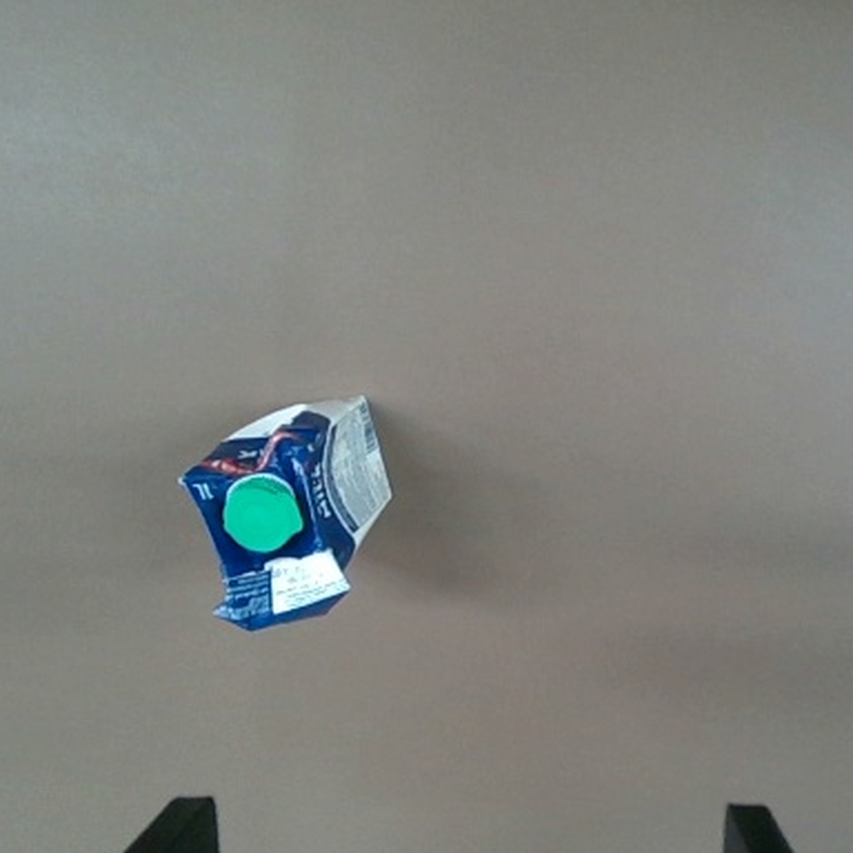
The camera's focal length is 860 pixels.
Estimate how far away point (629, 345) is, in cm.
56.1
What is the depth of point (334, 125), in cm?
51.7
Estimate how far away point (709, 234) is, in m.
0.547
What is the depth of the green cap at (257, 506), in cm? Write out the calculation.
True size ≈ 3.4 cm
Opposite edges: (248, 476), (272, 550)
Size in pixels = √((272 - 248)² + (550 - 476)²) = 78 px
Depth = focal length · true size / size in pixels = 860 · 3.4 / 78 = 37.5 cm
